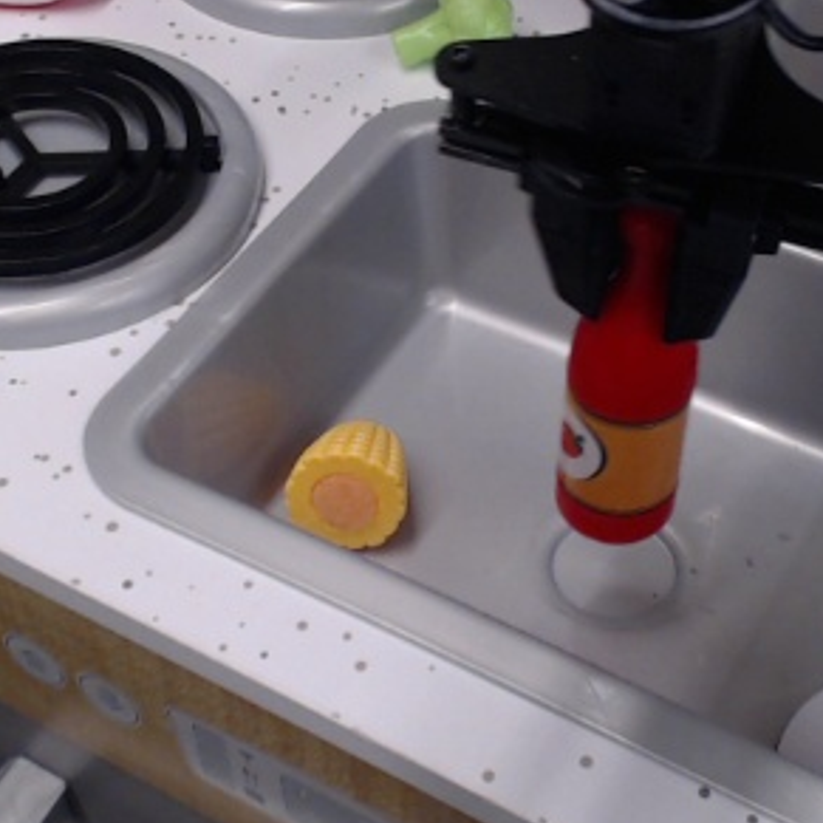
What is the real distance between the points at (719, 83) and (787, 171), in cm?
2.8
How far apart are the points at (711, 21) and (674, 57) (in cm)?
2.0
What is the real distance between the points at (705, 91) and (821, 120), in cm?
3.5
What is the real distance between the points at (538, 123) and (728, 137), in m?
0.048
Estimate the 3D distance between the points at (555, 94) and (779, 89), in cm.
4.8
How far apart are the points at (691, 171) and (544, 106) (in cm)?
3.7
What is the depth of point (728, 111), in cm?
35.9
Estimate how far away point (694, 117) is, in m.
0.349
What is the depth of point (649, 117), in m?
0.354
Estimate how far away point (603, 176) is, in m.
0.384
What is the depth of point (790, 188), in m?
0.376
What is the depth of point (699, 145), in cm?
35.5
